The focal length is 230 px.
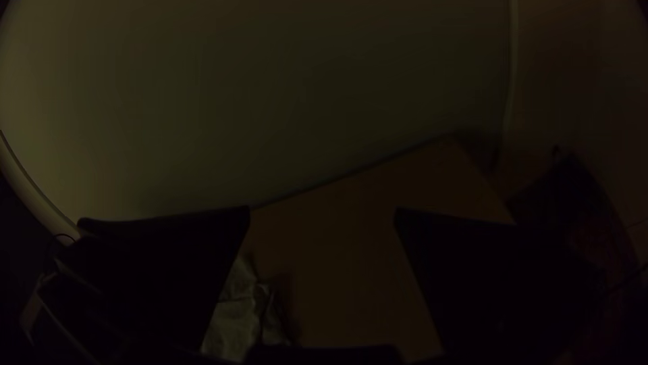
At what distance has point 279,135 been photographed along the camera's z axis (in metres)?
0.489

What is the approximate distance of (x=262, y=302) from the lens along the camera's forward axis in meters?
0.356

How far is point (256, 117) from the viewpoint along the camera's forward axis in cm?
45.3

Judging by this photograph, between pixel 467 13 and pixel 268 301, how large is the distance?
27.95 inches

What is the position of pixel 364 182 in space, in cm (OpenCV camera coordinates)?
(9.3, 6.3, 51.3)

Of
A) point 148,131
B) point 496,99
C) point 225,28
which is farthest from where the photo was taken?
point 496,99

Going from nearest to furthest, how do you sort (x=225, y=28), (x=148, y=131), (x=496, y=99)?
1. (x=225, y=28)
2. (x=148, y=131)
3. (x=496, y=99)

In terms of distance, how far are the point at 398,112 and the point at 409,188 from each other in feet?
0.559

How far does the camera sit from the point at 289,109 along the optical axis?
45.5 cm

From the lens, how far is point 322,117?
480mm

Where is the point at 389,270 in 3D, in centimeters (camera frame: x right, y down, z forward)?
(11.5, 20.0, 35.4)

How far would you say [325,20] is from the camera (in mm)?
355

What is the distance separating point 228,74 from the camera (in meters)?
0.387

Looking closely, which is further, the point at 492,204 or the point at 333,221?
the point at 333,221

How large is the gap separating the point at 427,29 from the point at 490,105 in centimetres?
32.8

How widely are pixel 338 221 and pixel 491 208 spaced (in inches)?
12.33

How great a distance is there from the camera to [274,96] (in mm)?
433

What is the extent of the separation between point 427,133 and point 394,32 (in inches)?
10.98

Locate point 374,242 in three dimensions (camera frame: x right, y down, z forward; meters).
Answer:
(0.096, 0.164, 0.403)

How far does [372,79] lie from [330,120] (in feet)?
0.403

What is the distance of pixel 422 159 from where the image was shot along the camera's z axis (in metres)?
0.494

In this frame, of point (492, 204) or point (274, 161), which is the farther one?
point (274, 161)

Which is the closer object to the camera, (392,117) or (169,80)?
(169,80)
